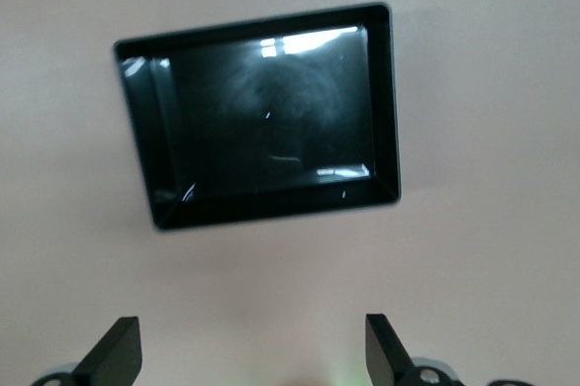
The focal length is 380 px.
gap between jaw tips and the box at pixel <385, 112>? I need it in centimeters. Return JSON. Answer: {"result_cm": 38.6}
